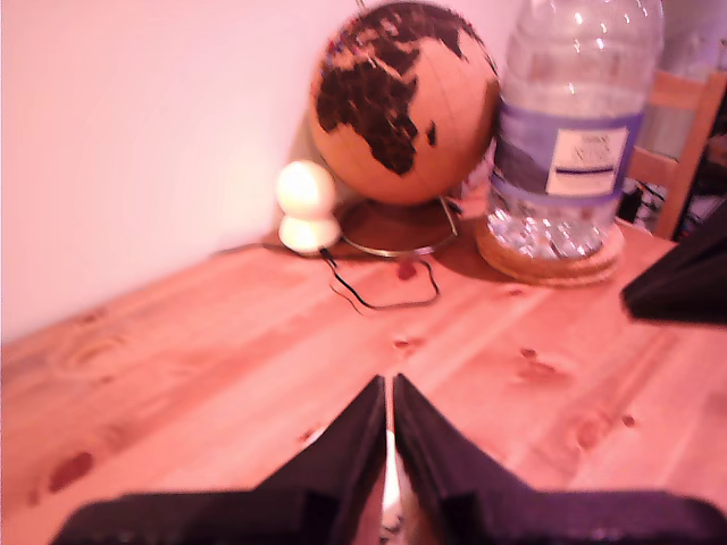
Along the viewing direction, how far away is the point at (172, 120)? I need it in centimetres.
approximately 58.2 centimetres
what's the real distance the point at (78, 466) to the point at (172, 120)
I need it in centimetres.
approximately 36.9 centimetres
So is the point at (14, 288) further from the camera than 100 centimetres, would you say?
no
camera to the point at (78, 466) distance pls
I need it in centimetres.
approximately 42.8 centimetres
